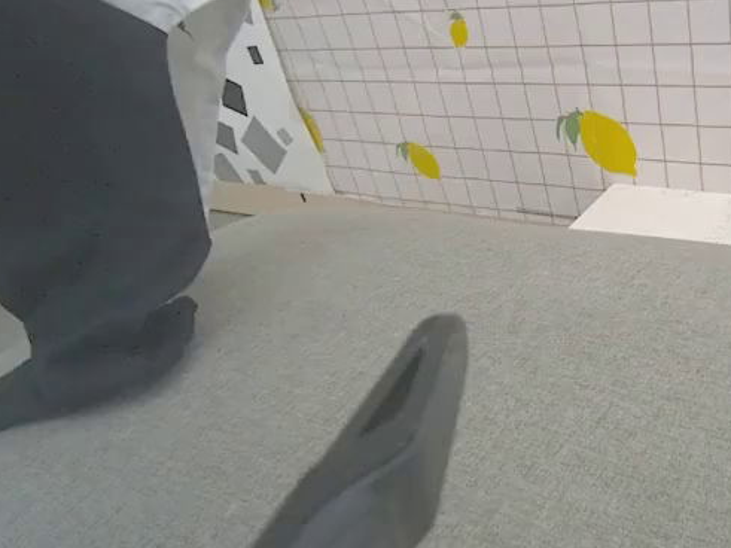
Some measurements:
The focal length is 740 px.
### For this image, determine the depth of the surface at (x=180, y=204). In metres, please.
0.406

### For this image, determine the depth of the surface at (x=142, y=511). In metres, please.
0.325

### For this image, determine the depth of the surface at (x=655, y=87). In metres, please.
0.850

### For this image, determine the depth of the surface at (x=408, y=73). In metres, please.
1.120

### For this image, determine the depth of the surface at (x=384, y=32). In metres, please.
1.110

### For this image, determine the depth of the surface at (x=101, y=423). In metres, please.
0.397

